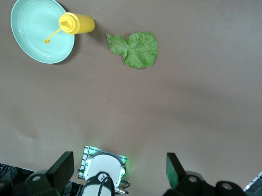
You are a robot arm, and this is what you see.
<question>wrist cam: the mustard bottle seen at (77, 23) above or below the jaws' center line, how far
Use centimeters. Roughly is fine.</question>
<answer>Up: 21 centimetres</answer>
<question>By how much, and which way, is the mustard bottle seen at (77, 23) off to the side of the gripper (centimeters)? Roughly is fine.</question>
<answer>Left: 11 centimetres</answer>
